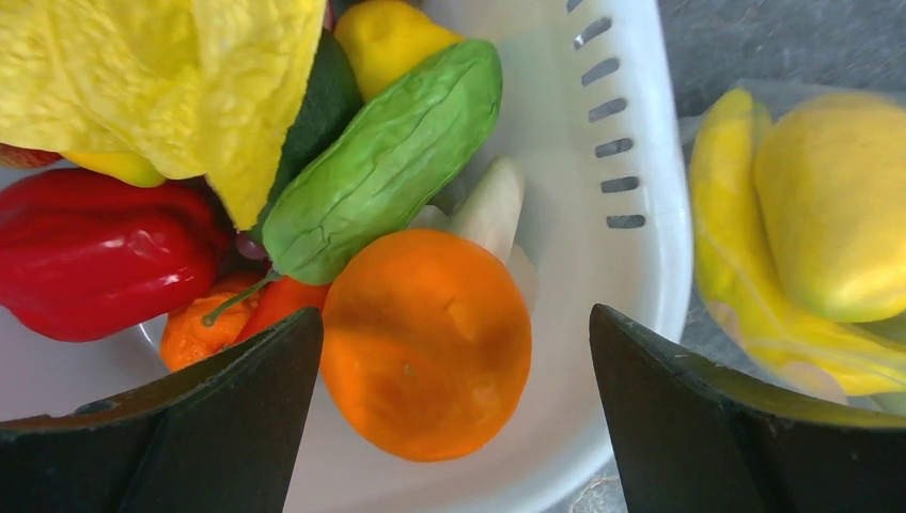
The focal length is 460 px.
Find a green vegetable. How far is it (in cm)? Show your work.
Position in the image: (385, 160)
Edge pixels: (341, 135), (419, 211)
Apparent size = sqrt((419 - 341)^2 + (211 - 135)^2) = 109 px
Physical size ≈ 4.0 cm
Depth = focal length * physical size / apparent size = 460 * 4.0 / 109 = 16.9 cm
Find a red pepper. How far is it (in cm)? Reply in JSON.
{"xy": [97, 250], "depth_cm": 18.3}
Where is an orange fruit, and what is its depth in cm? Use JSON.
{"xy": [428, 354], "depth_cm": 14.4}
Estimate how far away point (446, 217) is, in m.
0.20
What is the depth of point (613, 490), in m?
0.31
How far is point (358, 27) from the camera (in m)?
0.20
